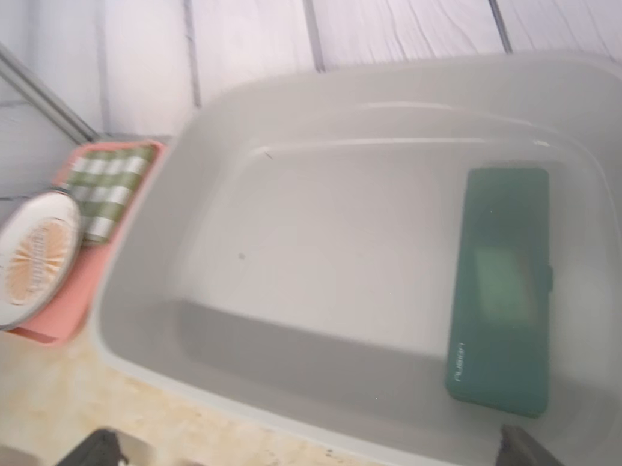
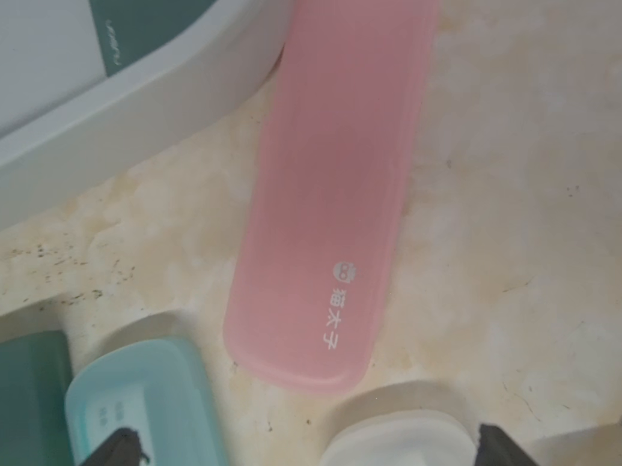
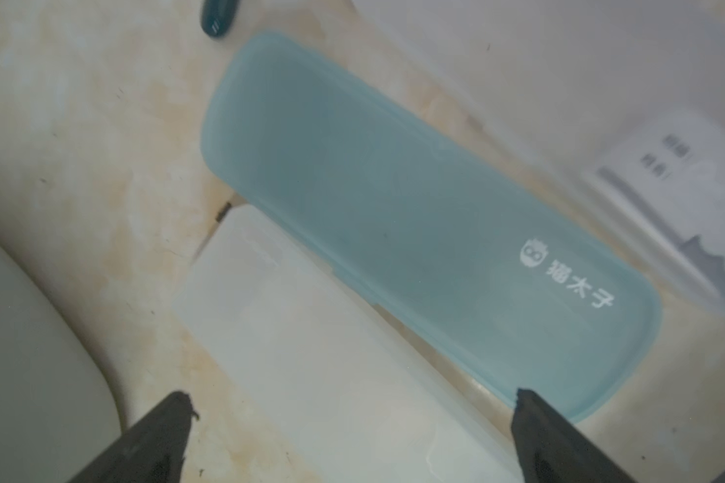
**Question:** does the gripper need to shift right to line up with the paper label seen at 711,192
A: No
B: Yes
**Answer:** B

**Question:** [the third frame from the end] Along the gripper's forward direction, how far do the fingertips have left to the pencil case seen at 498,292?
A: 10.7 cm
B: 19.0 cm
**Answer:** B

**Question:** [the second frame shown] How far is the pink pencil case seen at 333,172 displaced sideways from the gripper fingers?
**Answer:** 1.1 cm to the right.

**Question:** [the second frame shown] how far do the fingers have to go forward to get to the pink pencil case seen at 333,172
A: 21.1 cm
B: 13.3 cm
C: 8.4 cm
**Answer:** B

